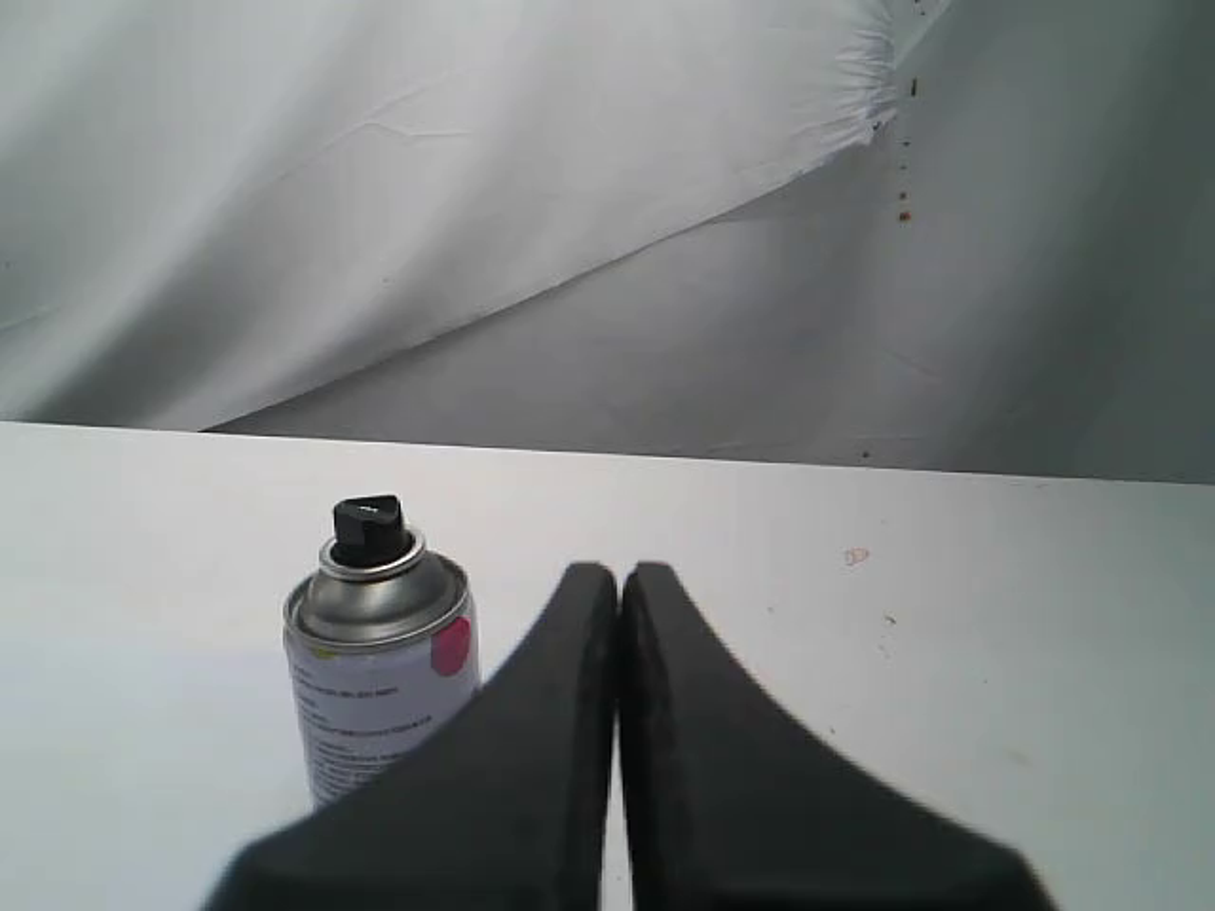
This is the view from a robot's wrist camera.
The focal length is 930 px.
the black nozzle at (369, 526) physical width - 2.2 cm
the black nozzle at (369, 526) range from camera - 29.4 cm
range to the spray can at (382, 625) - 28.6 cm
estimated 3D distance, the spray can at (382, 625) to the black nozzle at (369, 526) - 3.1 cm
